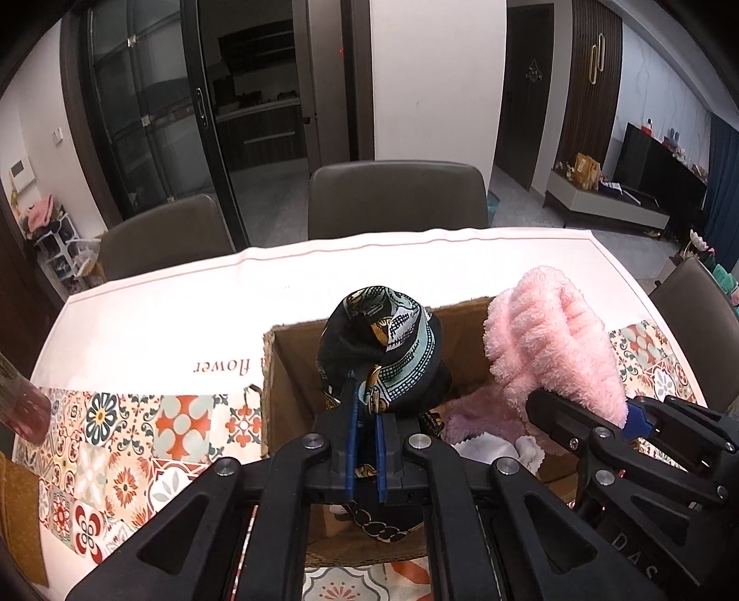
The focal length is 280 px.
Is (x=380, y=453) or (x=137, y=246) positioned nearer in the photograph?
(x=380, y=453)

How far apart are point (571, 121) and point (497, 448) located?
268.6 centimetres

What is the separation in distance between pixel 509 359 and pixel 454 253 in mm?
404

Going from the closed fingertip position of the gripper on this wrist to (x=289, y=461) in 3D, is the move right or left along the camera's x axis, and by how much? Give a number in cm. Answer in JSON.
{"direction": "left", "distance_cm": 2.1}

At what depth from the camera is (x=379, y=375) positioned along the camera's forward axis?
0.10 metres

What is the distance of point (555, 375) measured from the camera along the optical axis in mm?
98

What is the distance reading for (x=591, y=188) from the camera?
1675mm

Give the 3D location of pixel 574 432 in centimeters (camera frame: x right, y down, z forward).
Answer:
(8.1, 4.6, 8.1)

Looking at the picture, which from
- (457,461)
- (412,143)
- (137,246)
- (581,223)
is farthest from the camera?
(581,223)

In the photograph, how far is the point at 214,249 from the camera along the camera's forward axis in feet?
1.72

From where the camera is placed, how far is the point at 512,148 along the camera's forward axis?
96.98 inches

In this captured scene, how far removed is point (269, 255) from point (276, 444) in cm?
42.0

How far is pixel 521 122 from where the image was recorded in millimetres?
2151

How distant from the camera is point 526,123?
6.789 feet

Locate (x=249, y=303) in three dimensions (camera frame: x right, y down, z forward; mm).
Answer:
(-183, -18, 422)

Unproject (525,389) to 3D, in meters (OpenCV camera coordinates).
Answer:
(0.074, 0.035, 0.113)

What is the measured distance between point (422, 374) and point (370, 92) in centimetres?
124.1

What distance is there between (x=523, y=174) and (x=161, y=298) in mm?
3201

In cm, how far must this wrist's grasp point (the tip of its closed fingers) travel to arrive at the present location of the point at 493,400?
20.8

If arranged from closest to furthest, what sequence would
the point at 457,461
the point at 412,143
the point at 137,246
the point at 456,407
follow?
the point at 457,461
the point at 456,407
the point at 137,246
the point at 412,143

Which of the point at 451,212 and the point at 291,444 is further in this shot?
the point at 451,212

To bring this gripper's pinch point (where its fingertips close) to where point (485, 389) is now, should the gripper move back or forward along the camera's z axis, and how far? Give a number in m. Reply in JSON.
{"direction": "forward", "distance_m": 0.150}

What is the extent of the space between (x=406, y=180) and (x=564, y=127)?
2.32 meters

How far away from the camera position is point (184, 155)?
1.07 metres

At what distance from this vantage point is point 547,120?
5.742 feet

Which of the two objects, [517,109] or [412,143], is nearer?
[412,143]

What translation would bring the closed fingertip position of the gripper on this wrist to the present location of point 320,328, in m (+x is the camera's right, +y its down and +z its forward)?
(-0.030, -0.026, 0.059)
